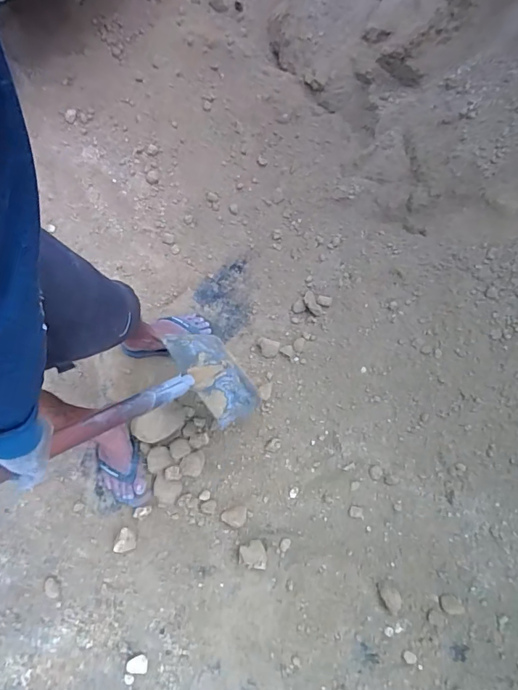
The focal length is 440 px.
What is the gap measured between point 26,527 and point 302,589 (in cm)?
68.4

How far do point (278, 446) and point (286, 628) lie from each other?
41.4 cm

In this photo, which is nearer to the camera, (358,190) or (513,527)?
(513,527)

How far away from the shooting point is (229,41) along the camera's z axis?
1.316 m

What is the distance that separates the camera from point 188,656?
3.279ft

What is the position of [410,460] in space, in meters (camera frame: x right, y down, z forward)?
(0.371, 0.284, 1.073)

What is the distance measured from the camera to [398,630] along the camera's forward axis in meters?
1.010

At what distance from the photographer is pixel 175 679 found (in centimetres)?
98.5

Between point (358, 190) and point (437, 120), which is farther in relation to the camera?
point (358, 190)

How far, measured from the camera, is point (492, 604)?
0.996m

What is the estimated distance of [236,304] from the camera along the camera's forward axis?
123.5 centimetres

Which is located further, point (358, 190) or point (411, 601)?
point (358, 190)

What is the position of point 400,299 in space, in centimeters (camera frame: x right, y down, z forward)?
(36.2, -11.6, 111.6)

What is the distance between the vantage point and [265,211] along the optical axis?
1276mm

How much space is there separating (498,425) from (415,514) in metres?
0.289

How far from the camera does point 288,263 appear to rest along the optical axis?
1.246 metres

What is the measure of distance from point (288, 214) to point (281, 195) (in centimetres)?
6.5

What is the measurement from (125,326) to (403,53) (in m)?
0.931

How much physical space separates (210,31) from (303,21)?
12.00 inches

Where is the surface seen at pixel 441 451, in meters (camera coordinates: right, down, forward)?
(0.438, 0.255, 1.050)

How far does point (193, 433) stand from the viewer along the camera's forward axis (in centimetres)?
112.5
